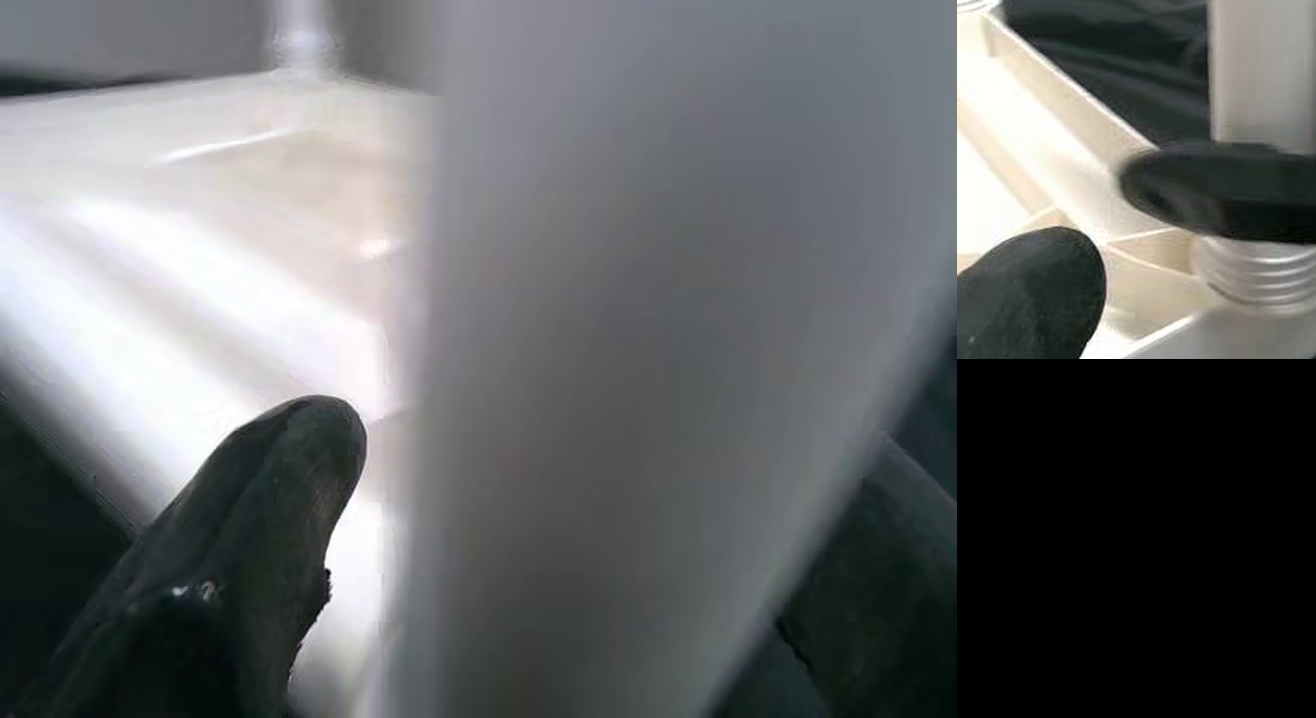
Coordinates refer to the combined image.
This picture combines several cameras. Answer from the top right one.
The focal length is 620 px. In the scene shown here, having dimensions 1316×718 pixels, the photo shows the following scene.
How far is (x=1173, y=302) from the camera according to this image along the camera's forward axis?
0.202 metres

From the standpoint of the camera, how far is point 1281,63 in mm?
155

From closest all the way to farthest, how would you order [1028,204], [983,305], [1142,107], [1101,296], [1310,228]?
[983,305] < [1101,296] < [1310,228] < [1028,204] < [1142,107]

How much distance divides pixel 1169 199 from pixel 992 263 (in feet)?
0.272

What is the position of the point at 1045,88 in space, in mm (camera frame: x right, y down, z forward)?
(-45, -46, 325)

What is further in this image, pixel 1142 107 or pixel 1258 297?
pixel 1142 107

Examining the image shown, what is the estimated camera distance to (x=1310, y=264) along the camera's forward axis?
0.173 m

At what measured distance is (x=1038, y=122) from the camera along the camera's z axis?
0.319 m

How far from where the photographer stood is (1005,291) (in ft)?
0.246

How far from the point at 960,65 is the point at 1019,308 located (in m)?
0.299

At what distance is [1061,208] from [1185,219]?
107 mm

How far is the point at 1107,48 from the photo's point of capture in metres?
0.401

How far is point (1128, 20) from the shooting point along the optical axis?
418 millimetres

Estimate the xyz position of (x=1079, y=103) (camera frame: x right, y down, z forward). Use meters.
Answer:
(-0.026, -0.035, 0.299)

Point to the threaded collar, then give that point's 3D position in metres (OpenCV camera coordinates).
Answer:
(1268, 270), at (0.038, 0.026, 0.172)

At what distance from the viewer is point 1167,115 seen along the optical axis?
0.331 m

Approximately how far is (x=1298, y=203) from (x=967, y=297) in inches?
3.63

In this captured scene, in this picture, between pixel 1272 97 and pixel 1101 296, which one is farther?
pixel 1272 97
